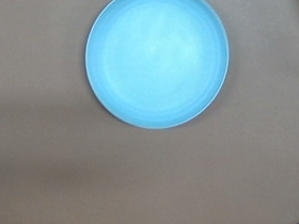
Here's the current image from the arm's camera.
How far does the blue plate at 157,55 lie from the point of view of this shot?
23.9 inches
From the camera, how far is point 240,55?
24.2 inches
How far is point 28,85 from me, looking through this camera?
24.0 inches
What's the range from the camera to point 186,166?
25.1 inches
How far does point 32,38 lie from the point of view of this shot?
23.6 inches
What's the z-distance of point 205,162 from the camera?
25.1 inches
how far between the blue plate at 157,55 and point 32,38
7.3 inches
